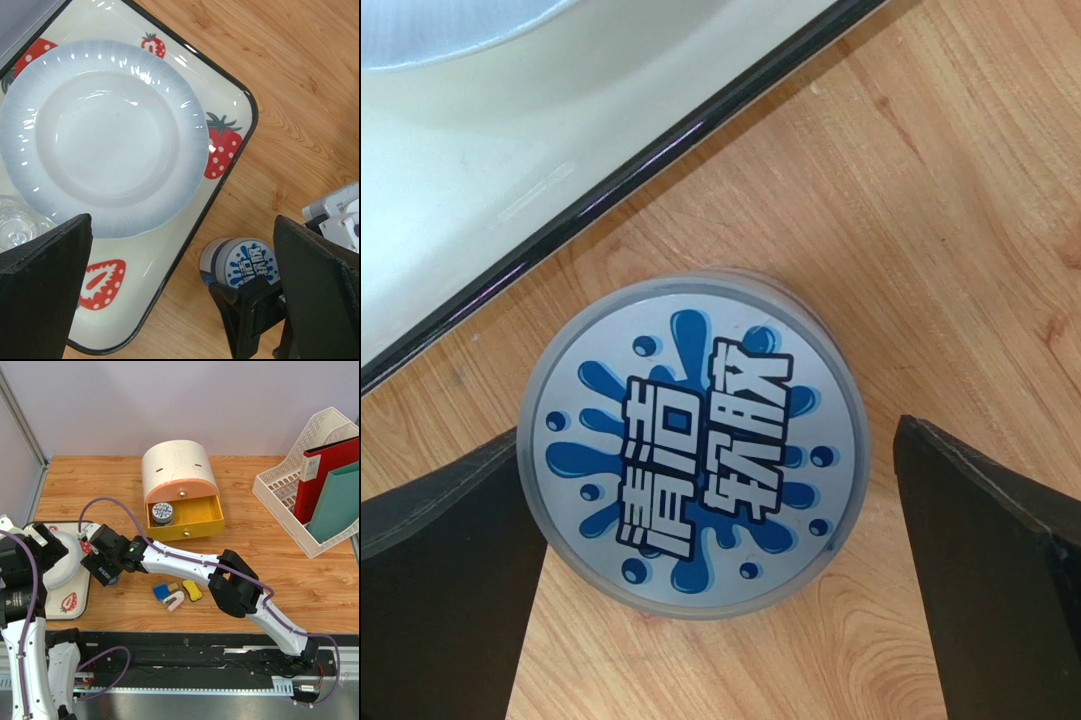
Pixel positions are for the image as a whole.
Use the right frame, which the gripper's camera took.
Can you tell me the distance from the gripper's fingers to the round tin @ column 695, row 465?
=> Around 0.037 m to the round tin @ column 695, row 465.
